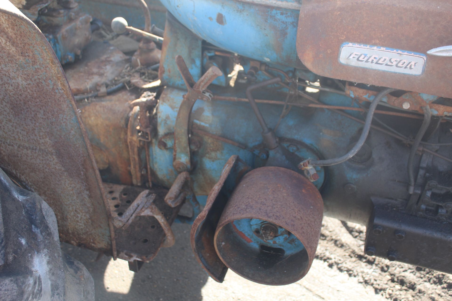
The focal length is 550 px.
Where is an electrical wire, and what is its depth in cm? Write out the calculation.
Pixel: (361, 136)
Endpoints: (328, 165), (394, 89)
Apparent span = sqrt((394 - 328)**2 + (165 - 89)**2) = 101 px
Physical span ~ 21.8 cm
Distance = focal length * physical span / apparent span = 550 * 21.8 / 101 = 118.7 cm
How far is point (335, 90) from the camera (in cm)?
131.7
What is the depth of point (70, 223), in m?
1.32
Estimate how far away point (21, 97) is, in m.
1.15
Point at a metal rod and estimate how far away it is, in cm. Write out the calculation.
Pixel: (315, 106)
Endpoints: (214, 97), (421, 116)
Apparent span = sqrt((421 - 214)**2 + (116 - 97)**2) = 208 px
Physical span ~ 51.9 cm
Distance = focal length * physical span / apparent span = 550 * 51.9 / 208 = 137.2 cm
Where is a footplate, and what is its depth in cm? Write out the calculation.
Pixel: (140, 221)
Endpoints: (132, 186), (148, 260)
Apparent span = sqrt((148 - 132)**2 + (260 - 186)**2) = 76 px
Physical span ~ 19.7 cm
Distance = focal length * physical span / apparent span = 550 * 19.7 / 76 = 142.6 cm
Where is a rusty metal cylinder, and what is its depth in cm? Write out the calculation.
Pixel: (271, 226)
Endpoints: (252, 280), (289, 169)
Apparent span = sqrt((289 - 252)**2 + (280 - 169)**2) = 117 px
Physical span ~ 26.5 cm
Distance = focal length * physical span / apparent span = 550 * 26.5 / 117 = 124.6 cm
